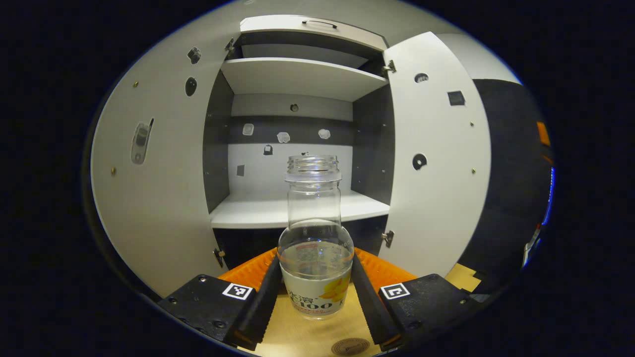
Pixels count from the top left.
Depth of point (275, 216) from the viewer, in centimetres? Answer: 34.3 centimetres.
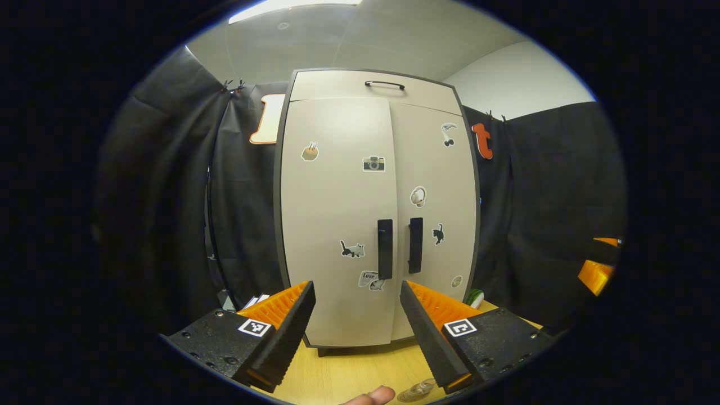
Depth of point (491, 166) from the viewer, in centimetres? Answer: 74.5 centimetres.
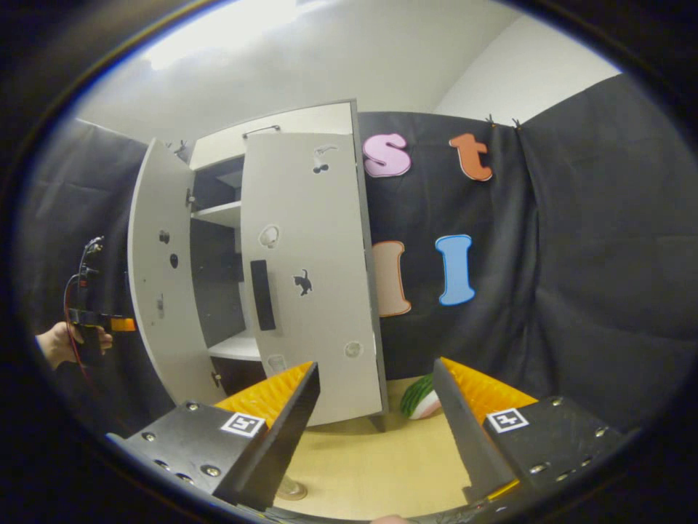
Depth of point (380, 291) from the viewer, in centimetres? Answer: 88.6 centimetres.
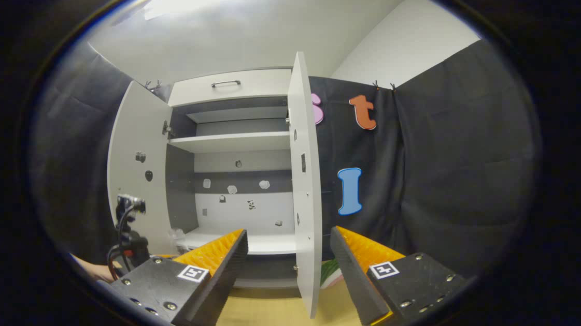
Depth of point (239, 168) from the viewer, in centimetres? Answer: 79.4 centimetres.
